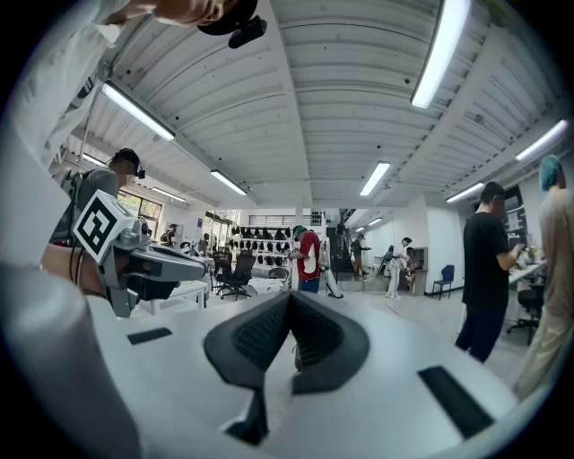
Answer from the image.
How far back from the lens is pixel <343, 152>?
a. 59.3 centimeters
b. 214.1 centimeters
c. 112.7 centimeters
b
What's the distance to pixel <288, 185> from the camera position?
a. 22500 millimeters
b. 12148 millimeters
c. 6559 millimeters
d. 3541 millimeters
d
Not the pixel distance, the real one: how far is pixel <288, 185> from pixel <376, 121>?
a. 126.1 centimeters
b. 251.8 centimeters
b
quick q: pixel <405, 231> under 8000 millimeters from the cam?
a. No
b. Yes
b
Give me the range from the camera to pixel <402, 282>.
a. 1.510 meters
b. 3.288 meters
b
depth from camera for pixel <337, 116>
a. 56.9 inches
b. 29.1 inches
a
